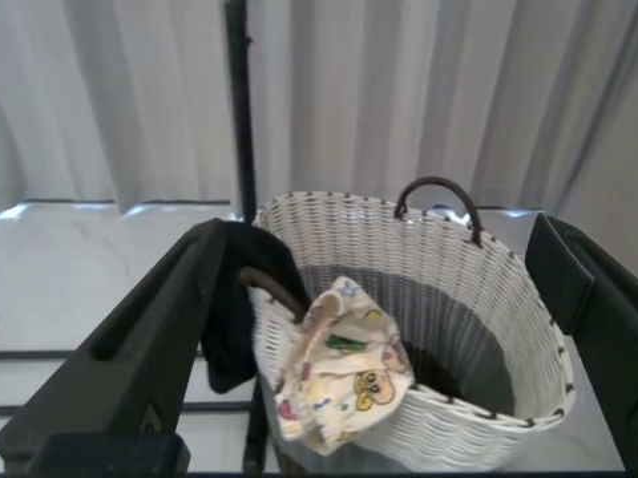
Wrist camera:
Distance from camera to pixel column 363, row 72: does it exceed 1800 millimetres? nope
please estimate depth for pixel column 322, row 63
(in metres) Estimated at 1.213 metres.
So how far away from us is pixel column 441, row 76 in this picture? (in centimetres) I'd estimate 121.7 centimetres.
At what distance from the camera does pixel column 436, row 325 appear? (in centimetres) The camera is 76.0 centimetres from pixel column 436, row 325.
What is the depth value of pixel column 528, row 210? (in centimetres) Roughly 143.5 centimetres.
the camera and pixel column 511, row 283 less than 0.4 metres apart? nope
